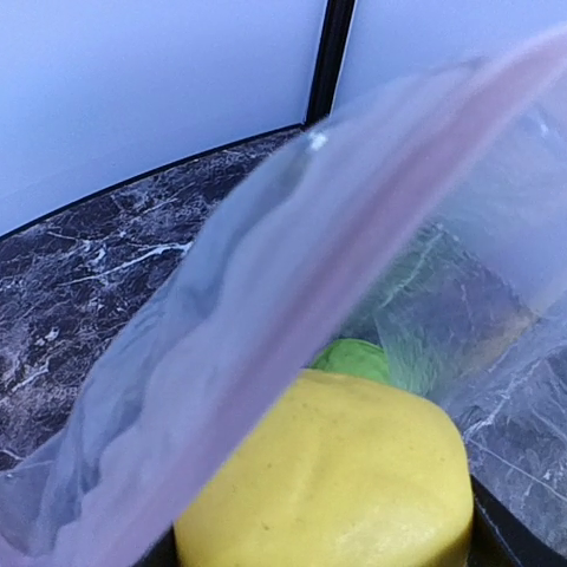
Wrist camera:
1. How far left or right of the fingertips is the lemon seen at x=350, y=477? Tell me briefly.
Just about 0.3 centimeters to the right.
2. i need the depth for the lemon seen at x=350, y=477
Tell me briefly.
It's about 6.5 centimeters away.
